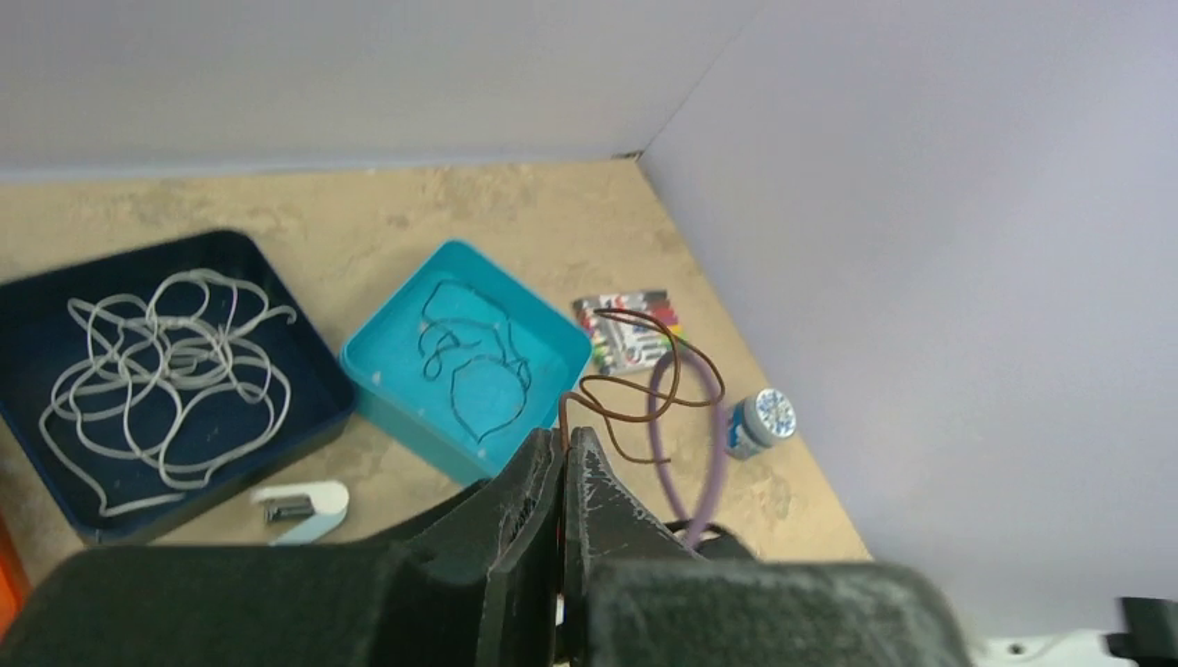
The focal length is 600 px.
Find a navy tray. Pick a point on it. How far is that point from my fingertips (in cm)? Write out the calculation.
Where the fingertips would meet: at (566, 440), depth: about 14.8 cm
Navy tray: at (42, 339), depth: about 42.1 cm
Forward = object depth - fingertip depth = 42.1 - 14.8 = 27.3 cm
Right of the fingertips: about -38.8 cm
Down from the fingertips: about -2.4 cm
Distance = sqrt(forward^2 + right^2 + down^2) = sqrt(27.3^2 + (-38.8)^2 + (-2.4)^2) = 47.5 cm
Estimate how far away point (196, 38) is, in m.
0.44
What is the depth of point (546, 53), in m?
0.64
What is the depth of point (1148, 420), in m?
0.55
